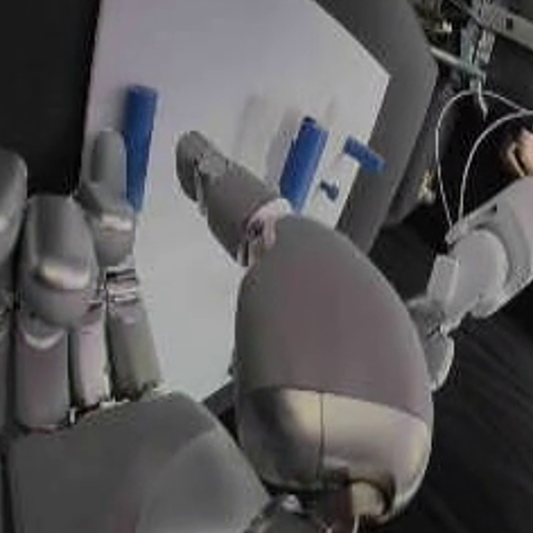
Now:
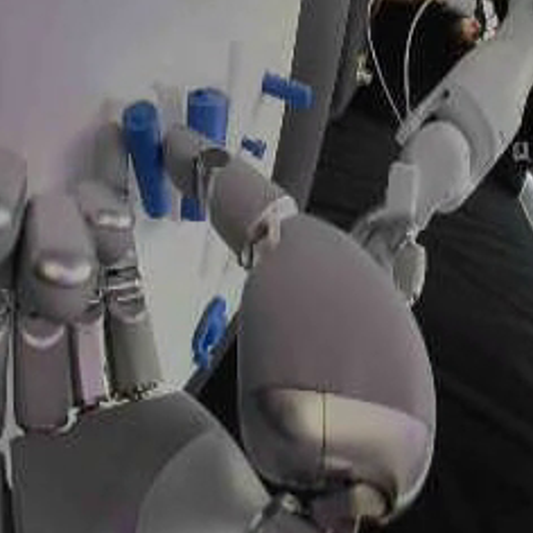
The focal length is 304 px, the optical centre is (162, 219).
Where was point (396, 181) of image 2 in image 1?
[438, 272]
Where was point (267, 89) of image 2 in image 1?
[348, 149]
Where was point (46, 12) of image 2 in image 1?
[238, 13]
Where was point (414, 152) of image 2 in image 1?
[458, 251]
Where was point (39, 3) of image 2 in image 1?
[236, 6]
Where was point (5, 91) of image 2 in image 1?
[205, 47]
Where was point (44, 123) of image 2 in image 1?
[217, 82]
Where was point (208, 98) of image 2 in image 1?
[316, 120]
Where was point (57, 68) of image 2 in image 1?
[234, 52]
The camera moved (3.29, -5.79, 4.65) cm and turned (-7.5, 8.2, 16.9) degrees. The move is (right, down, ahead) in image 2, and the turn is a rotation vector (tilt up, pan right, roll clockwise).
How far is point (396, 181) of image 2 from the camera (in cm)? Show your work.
In image 1: (438, 272)
Lens distortion: too large to triangulate
Estimated depth: about 31.2 cm
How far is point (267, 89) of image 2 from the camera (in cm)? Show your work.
In image 1: (348, 149)
Lens distortion: too large to triangulate
Estimated depth: about 25.2 cm
